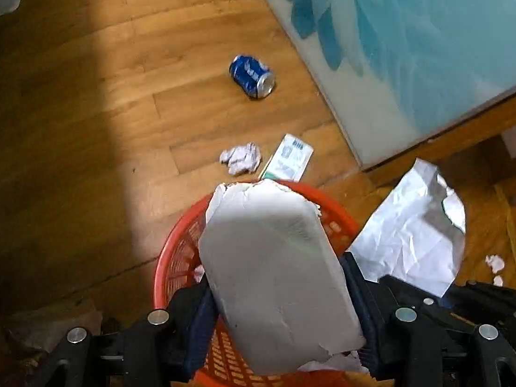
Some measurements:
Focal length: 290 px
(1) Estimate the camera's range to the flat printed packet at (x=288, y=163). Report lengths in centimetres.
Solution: approx. 62.1cm
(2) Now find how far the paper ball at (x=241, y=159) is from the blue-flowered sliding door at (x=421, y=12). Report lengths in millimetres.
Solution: approx. 440mm
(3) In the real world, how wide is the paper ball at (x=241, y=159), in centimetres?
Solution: approx. 8.1cm
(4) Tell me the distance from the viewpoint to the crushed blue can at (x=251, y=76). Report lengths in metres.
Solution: approx. 0.592m
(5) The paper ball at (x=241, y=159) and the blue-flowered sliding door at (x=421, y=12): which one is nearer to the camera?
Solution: the blue-flowered sliding door
